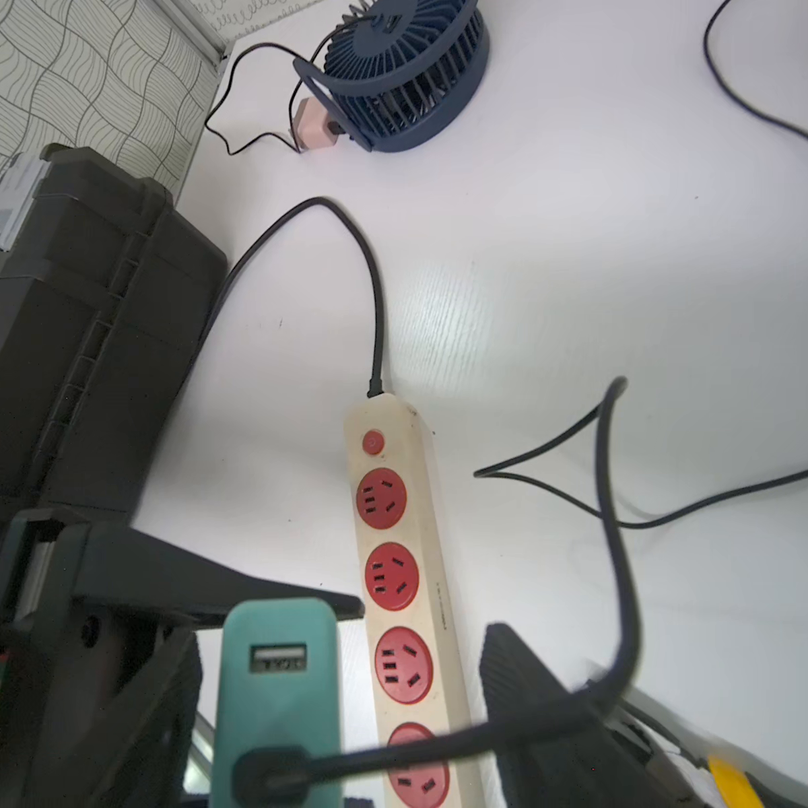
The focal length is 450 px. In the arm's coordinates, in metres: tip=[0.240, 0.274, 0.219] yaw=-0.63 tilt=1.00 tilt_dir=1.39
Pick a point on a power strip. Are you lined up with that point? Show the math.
Power strip: pixel (421, 702)
Spot straight below the gripper: (340, 654)
Error right in the picture ≈ -0.067 m (as if seen from straight overhead; perspective puts the point's pixel right of the landing spot)
Error up in the picture ≈ -0.039 m
Picture right, in the arm's axes = (cos(yaw), sin(yaw)) = (cos(-0.63), sin(-0.63)) = (0.808, -0.589)
Picture up, in the arm's axes = (-sin(yaw), cos(yaw)) = (0.589, 0.808)
Move = error right × picture right + error up × picture up = -0.067 × (0.808, -0.589) + (-0.039) × (0.589, 0.808) = (-0.077, 0.008) m
Goal = tip + move = (0.240, 0.274) + (-0.077, 0.008) = (0.163, 0.282) m
Length of the move = √((-0.077)² + 0.008²) = 0.077 m
Lined up (within 0.02 m)? 0.077 ≥ 0.02, so no
